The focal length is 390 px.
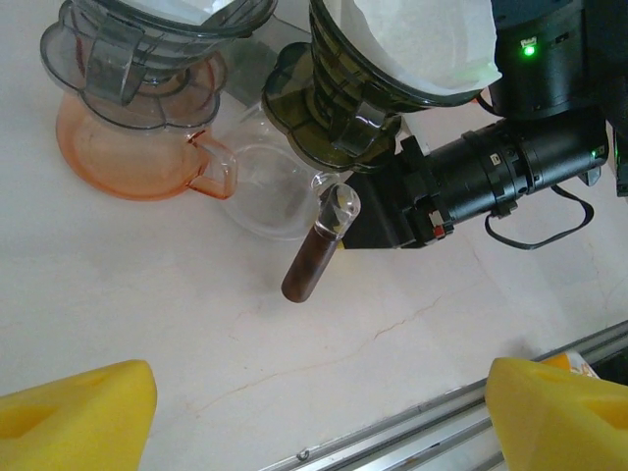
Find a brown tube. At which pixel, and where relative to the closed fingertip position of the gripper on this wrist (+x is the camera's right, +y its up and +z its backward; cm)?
(308, 260), offset (-0.5, 1.8, -15.8)

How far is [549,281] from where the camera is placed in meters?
0.47

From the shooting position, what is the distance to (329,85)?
193mm

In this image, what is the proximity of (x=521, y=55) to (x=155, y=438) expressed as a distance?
305 millimetres

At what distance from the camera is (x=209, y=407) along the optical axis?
25.4 cm

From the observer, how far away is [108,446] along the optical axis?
7.6 centimetres

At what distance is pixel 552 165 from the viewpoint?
0.793 ft

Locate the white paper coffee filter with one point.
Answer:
(422, 40)

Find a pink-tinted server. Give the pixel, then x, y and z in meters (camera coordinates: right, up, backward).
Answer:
(128, 147), at (-0.140, 0.065, -0.287)

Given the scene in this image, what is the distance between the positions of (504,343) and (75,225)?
0.41 metres

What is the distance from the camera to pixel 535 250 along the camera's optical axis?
48.3 centimetres

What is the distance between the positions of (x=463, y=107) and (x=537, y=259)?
0.732 feet

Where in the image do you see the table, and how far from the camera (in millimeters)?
(147,294), 261 millimeters

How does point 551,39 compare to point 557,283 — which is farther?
point 557,283

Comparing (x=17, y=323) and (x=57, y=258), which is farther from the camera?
(x=57, y=258)

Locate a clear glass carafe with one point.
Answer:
(260,186)

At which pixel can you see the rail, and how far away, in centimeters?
[412, 425], 31.8 centimeters

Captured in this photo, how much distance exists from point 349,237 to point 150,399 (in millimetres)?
185

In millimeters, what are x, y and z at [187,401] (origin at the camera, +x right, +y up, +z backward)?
(-82, -109, -249)

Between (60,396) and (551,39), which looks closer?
(60,396)

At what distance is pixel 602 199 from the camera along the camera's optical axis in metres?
0.62

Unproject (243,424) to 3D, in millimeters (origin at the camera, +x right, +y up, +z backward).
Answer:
(-48, -128, -260)

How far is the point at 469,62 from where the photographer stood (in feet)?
0.55
